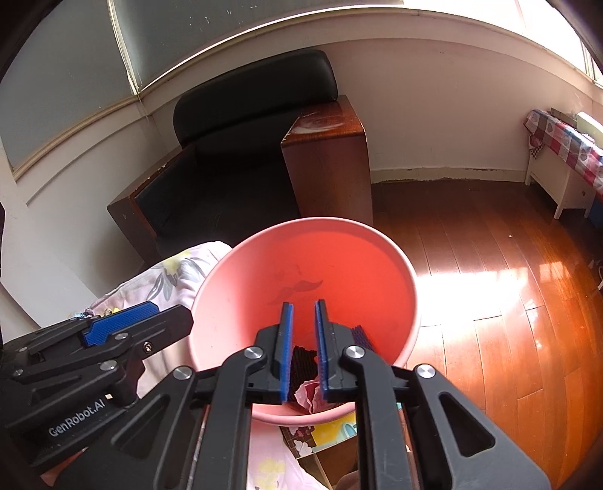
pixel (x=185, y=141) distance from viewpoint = 96.0 centimetres
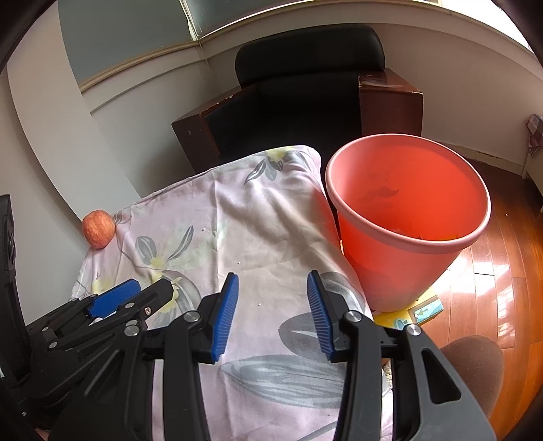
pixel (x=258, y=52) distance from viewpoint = 84.9 centimetres
